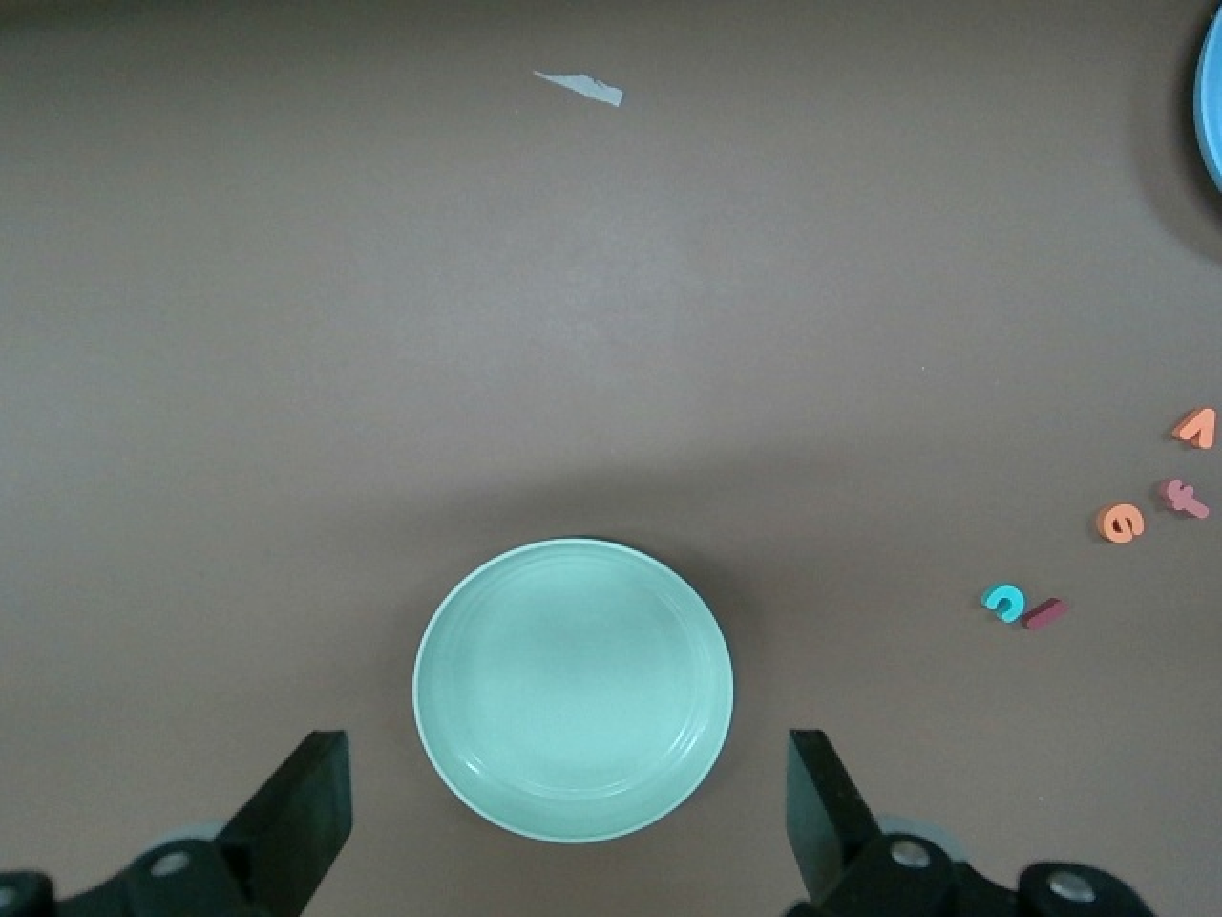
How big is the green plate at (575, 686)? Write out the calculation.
Physical size: about 19.6 cm
Edge pixels: (415, 690), (732, 690)
Size in the image = 732 - 415 = 317 px
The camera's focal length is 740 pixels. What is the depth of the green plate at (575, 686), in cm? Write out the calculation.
Depth = focal length * physical size / size in the image = 740 * 19.6 / 317 = 45.8 cm
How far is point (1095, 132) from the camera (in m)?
0.446
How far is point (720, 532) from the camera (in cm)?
47.1
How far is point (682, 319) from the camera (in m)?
0.455
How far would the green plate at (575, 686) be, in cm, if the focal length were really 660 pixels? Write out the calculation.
Depth = focal length * physical size / size in the image = 660 * 19.6 / 317 = 40.8 cm
